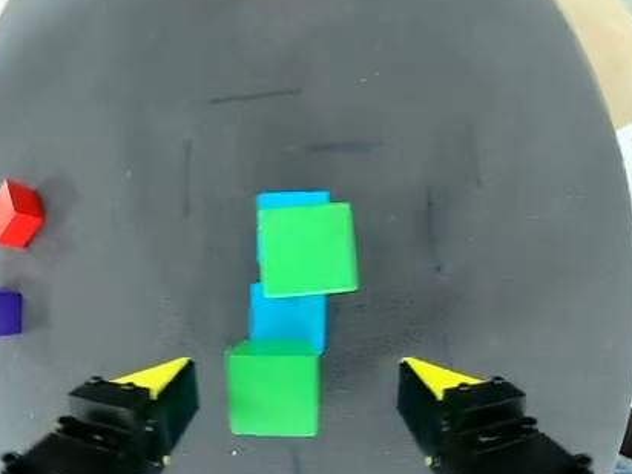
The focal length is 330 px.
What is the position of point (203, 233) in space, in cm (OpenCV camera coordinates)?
(-5.8, -0.2, 16.2)

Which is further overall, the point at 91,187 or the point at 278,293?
the point at 91,187

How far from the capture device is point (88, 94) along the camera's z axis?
17.2 cm

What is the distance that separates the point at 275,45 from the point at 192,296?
0.159m

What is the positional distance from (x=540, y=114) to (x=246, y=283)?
22.6 cm

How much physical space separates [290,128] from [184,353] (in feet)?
0.440

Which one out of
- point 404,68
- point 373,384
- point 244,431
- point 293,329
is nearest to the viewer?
point 244,431

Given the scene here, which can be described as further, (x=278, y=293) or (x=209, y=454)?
(x=209, y=454)

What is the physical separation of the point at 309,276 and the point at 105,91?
19.6 cm

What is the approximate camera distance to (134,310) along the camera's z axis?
15.5 cm

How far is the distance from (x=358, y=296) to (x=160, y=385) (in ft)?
0.350

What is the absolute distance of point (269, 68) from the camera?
17.6cm

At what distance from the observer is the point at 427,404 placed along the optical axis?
0.078m

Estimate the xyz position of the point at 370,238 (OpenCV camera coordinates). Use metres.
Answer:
(0.028, 0.001, 0.164)

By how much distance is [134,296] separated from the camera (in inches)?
6.15

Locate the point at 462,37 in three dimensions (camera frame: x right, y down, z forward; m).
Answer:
(0.106, -0.145, 0.185)

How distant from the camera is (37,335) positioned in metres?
0.149

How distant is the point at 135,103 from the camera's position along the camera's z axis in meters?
0.172

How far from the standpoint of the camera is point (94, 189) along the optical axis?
0.163 m

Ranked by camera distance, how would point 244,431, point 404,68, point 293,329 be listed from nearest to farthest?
point 244,431 → point 293,329 → point 404,68

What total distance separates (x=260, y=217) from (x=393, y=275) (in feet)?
0.280

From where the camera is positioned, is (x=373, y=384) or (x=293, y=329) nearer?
(x=293, y=329)

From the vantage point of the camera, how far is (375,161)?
17.0cm
